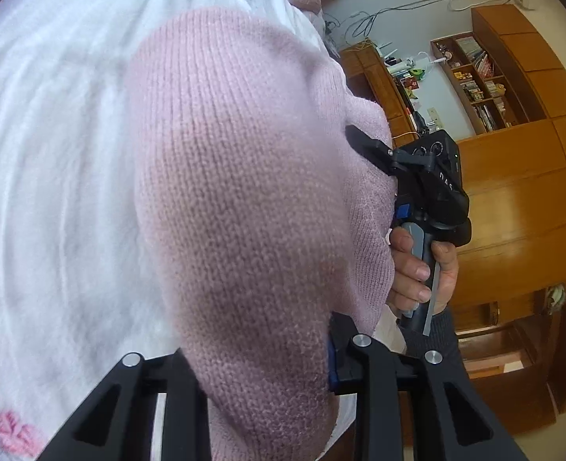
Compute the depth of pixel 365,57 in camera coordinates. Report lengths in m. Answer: about 1.609 m
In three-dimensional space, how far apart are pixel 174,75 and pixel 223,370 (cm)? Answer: about 10.5 cm
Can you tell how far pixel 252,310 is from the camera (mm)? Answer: about 70 mm
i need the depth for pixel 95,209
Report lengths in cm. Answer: about 9.7 cm
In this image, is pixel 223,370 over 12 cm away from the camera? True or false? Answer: false
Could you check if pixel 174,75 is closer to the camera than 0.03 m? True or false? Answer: false
